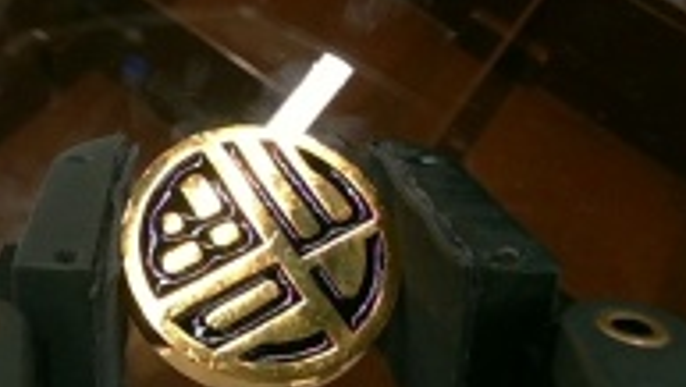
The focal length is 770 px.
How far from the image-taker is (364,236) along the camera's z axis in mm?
94

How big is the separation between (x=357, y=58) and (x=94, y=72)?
107mm

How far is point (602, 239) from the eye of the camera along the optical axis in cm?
31.0

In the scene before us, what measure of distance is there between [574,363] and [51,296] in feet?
0.154

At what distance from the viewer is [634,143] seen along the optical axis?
336 mm

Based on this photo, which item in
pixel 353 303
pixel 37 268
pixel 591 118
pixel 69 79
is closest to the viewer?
pixel 37 268

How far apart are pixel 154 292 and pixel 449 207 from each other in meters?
0.034

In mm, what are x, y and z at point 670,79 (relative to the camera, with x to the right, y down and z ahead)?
(118, -43, 314)

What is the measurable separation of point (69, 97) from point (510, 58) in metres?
0.179

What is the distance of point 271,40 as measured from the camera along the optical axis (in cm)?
31.0

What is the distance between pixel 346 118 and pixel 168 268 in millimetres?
217

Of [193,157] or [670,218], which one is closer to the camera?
[193,157]

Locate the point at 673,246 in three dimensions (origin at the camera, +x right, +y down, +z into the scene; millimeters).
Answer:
(119, 19, 317)

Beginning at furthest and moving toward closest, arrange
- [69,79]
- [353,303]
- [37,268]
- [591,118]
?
[591,118], [69,79], [353,303], [37,268]

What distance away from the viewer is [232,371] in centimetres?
8.6

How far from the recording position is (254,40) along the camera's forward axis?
306 mm

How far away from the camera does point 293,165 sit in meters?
0.096

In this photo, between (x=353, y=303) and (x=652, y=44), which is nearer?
(x=353, y=303)

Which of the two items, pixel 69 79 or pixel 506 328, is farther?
pixel 69 79

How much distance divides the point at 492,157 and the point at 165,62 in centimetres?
13.1

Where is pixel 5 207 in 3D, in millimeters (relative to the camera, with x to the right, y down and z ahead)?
(-109, 5, 235)

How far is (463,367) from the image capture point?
0.260 ft

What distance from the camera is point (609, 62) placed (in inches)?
12.63
